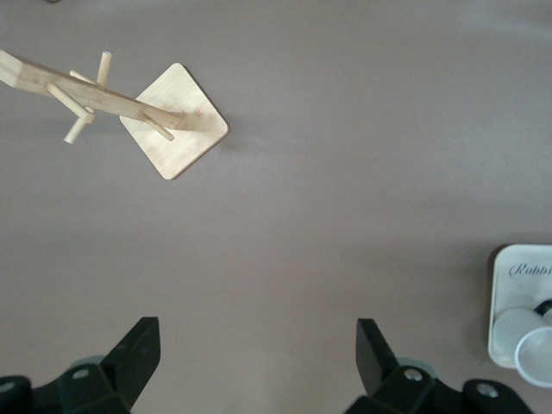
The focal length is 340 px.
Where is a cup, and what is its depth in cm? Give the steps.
Pixel: (522, 334)
Edges: (522, 308), (522, 376)
Span in pixels = 376 - 308 = 68 px
Physical span: about 11.0 cm
Distance from the camera = focal length * physical span / span in pixels = 340 * 11.0 / 68 = 55.0 cm
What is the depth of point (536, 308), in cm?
57.2
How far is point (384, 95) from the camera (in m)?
0.575
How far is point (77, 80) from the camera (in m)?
0.365
